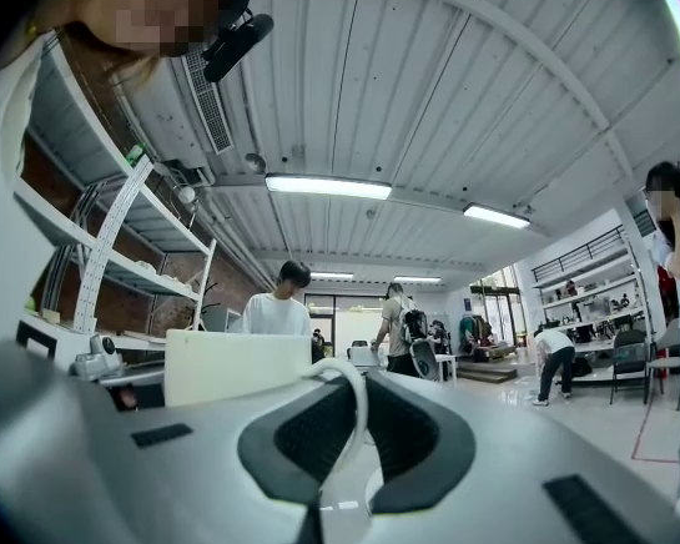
Operator: How far into the scene is the spot at (369, 300), counting from the camera in meters?
Robot: Approximately 5.44 meters.
Operator: Kindly provide the distance between the spot at (266, 213) and the spot at (358, 132). Answer in meters.
Robot: My estimate is 1.80 meters.
Operator: Can you tell if the spot at (341, 107) is more than 2 meters away from the camera? Answer yes or no.
Robot: No.
Operator: Tell me which of the spot at (253, 160) and the spot at (498, 199) is more distant from the lens.
Robot: The spot at (498, 199) is deeper.
Operator: What's the 3D distance the spot at (341, 107) to the spot at (369, 300) in meters?
Robot: That's roughly 4.76 meters.
Operator: Estimate how far from the lens the spot at (266, 213) is. Answer in meters.
Robot: The camera is 2.75 meters from the spot at (266, 213).
Operator: Tell me if the spot at (358, 132) is nearer to the camera than 0.78 meters. Answer yes or no.
Robot: No.
Operator: Depth reading at the spot at (307, 238) in meters?
Robot: It's about 3.42 meters away.
